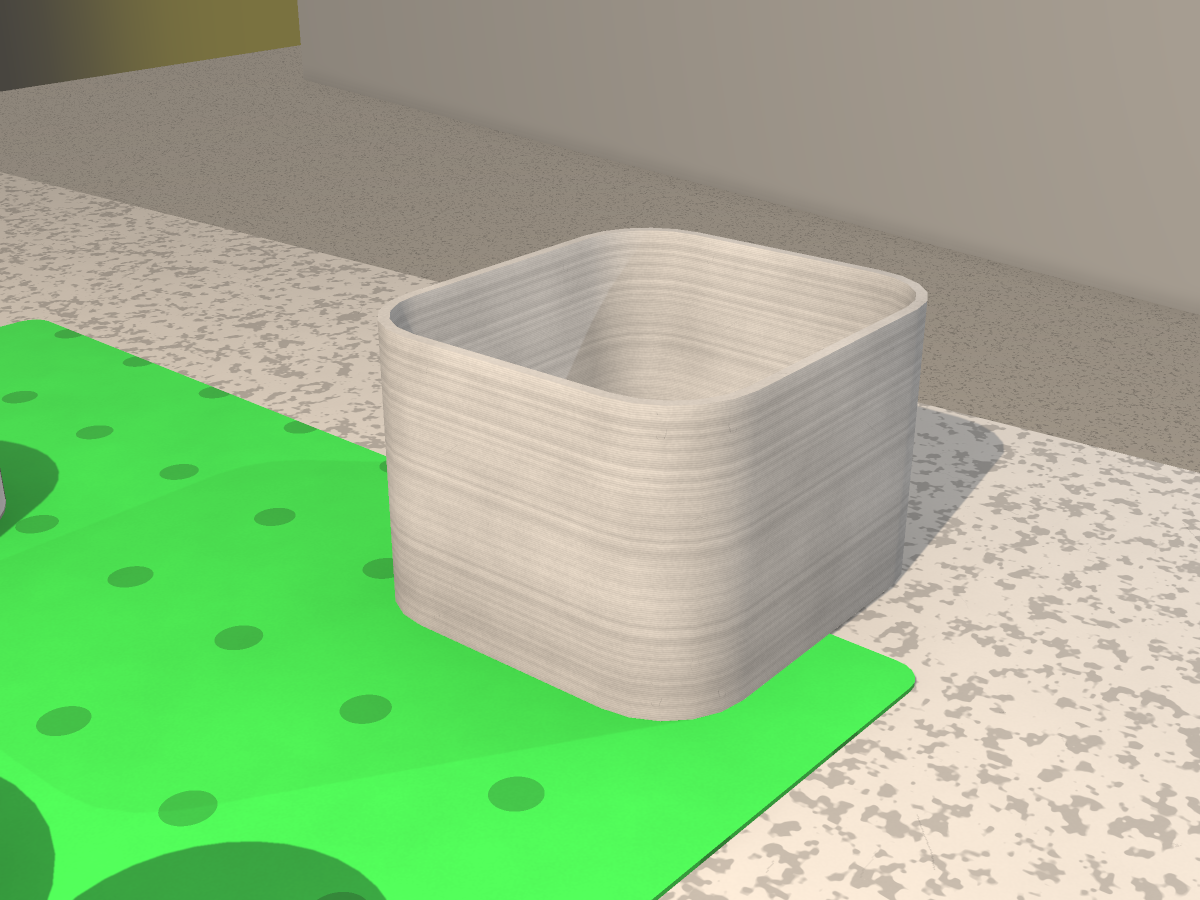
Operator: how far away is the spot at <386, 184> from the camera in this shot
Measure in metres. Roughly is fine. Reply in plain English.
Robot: 3.9 meters.
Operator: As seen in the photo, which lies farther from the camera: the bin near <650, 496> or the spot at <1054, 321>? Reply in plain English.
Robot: the spot at <1054, 321>
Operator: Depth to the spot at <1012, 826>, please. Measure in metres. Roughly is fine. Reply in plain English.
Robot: It's about 0.3 meters away.
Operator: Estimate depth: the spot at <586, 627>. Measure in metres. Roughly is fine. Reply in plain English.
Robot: I'd estimate 0.4 meters.
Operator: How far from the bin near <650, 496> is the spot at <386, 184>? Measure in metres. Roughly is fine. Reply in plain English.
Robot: Best guess: 3.7 meters.
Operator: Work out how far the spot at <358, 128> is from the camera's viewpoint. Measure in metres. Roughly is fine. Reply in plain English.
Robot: Approximately 4.6 meters.
